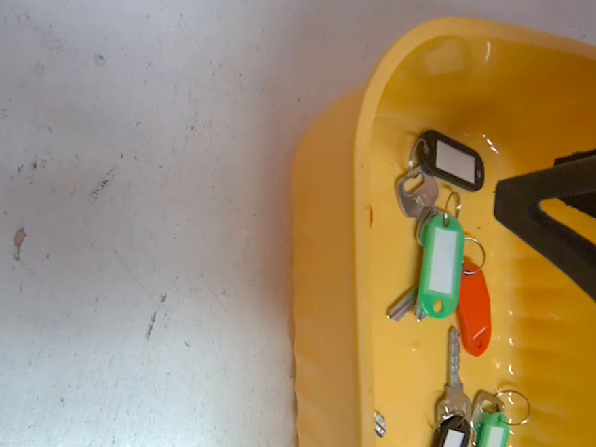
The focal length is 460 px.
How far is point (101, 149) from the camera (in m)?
0.17
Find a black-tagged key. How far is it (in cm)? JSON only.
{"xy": [450, 443], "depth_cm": 23.1}
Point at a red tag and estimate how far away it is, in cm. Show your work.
Position in the image: (472, 308)
Endpoints: (468, 259), (477, 355)
Apparent size = √((477 - 468)² + (355 - 259)²) = 96 px
Physical size ≈ 4.9 cm
Distance from the camera = focal length · physical size / apparent size = 460 · 4.9 / 96 = 23.5 cm
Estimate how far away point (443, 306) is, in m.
0.23
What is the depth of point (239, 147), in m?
0.19
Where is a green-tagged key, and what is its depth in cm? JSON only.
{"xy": [441, 234], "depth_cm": 22.5}
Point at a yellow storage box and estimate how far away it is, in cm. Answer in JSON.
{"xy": [523, 93], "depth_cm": 20.8}
